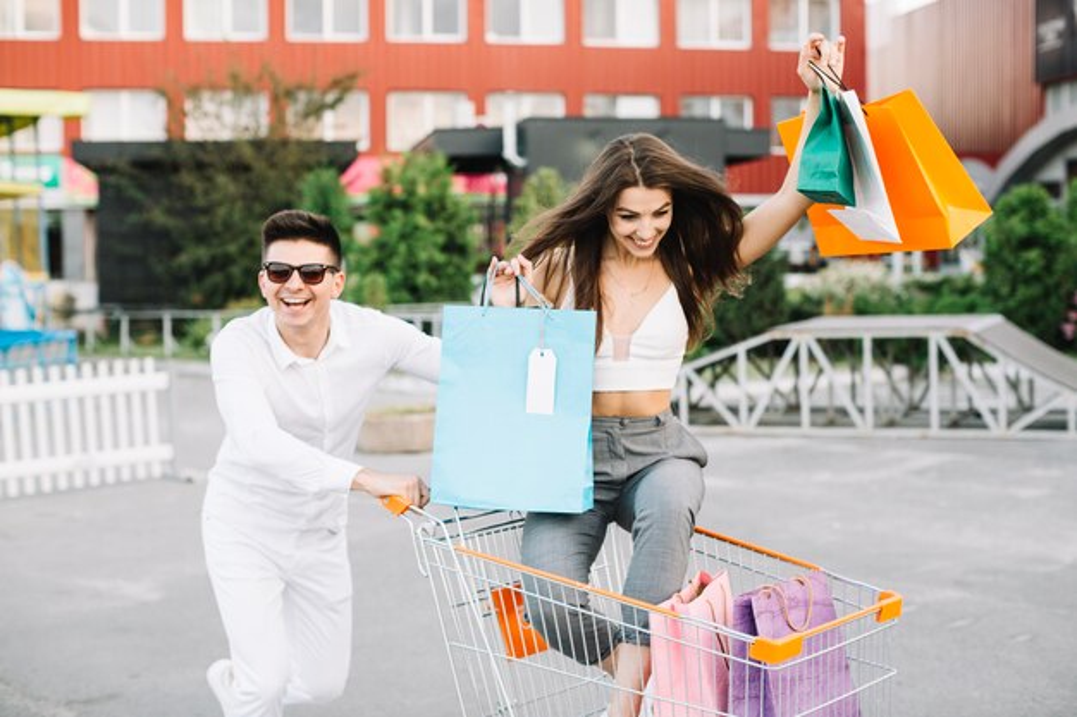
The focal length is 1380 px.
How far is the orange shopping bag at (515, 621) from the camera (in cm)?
355.9
